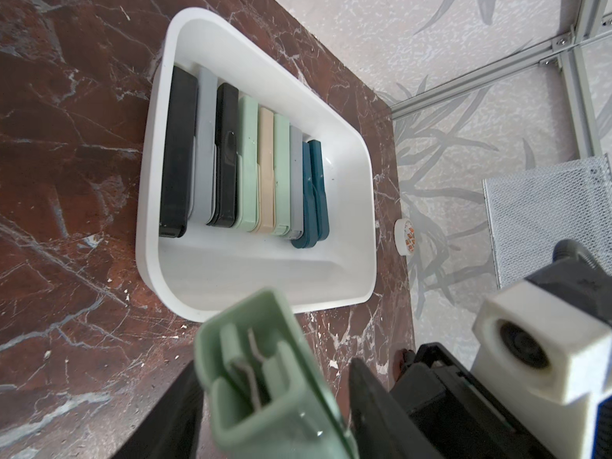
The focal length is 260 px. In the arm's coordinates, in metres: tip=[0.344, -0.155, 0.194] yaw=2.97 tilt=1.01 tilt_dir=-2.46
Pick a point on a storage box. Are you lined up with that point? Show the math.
Storage box: pixel (148, 202)
Spot straight below the gripper: (117, 324)
Gap right in the image ≈ -0.012 m (measured parallel to the ground, though from here the point appears right of the landing spot)
Gap up in the image ≈ 0.080 m
Image right, in the arm's axes = (cos(yaw), sin(yaw)) = (cos(2.97), sin(2.97)) = (-0.985, 0.171)
Image up, in the arm's axes = (-sin(yaw), cos(yaw)) = (-0.171, -0.985)
Move = gap right × image right + gap up × image up = -0.012 × (-0.985, 0.171) + 0.080 × (-0.171, -0.985) = (-0.002, -0.081) m
Goal = tip + move = (0.344, -0.155) + (-0.002, -0.081) = (0.342, -0.236) m
Length of the move = √((-0.002)² + (-0.081)²) = 0.081 m
Lined up (within 0.02 m)? 0.081 ≥ 0.02, so no
